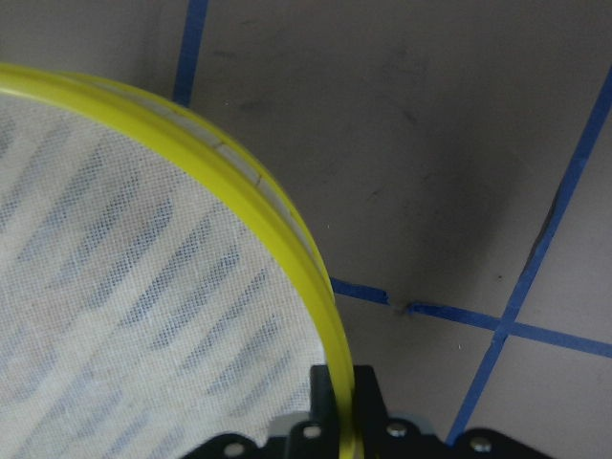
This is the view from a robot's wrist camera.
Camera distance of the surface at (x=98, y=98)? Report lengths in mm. 107 millimetres
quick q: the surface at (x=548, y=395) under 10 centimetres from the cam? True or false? false
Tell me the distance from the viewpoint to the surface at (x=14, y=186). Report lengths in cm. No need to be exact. 15 centimetres
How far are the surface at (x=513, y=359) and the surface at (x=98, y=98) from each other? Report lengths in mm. 306 millimetres
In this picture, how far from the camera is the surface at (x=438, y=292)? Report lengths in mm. 292 millimetres
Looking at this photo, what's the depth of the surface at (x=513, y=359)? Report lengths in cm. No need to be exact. 31 centimetres
